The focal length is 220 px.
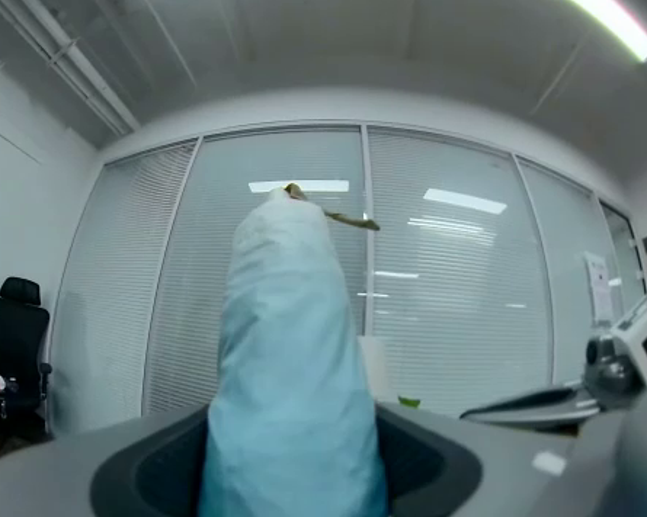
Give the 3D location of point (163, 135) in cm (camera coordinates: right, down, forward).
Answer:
(-122.6, -105.6, 140.8)

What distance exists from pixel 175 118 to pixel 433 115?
1.999 m

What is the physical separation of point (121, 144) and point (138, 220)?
110.5 centimetres

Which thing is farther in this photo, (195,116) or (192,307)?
(195,116)

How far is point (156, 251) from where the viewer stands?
1025mm

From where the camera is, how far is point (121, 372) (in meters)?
0.765

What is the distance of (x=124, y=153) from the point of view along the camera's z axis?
1.378 meters

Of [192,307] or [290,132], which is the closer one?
[192,307]

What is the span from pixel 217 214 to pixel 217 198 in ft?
0.369

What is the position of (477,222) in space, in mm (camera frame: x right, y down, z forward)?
(841, -214, 1122)

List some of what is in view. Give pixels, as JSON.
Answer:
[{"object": "blue fabric", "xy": [290, 432]}]

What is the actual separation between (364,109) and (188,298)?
5.309 feet

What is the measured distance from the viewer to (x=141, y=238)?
41.70 inches

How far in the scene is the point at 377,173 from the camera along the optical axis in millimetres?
1216

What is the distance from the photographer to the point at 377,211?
112.6 cm

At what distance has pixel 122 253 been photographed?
1.026 metres

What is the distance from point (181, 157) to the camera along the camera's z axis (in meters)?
1.299

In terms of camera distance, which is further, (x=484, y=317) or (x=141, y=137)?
(x=141, y=137)
